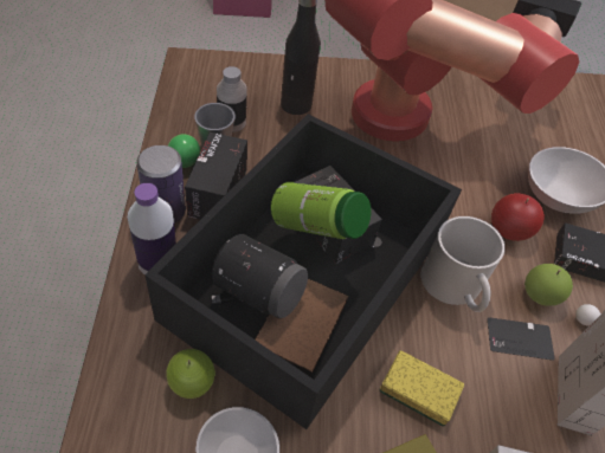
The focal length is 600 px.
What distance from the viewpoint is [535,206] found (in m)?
0.95

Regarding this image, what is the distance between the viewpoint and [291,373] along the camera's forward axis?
69.1cm

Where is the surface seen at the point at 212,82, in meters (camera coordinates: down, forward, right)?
(-0.282, 1.171, -0.177)

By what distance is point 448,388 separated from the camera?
0.80 m

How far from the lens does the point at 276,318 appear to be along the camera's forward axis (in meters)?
0.84

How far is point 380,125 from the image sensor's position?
3.562 ft

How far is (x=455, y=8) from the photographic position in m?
0.92

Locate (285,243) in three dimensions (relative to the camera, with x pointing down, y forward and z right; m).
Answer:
(0.026, 0.947, -0.027)

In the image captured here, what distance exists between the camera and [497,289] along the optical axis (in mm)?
936

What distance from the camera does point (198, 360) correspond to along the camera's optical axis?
2.477ft

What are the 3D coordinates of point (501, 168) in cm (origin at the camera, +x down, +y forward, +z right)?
(-10.0, 109.2, 33.9)

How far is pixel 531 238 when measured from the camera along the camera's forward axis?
100.2 cm
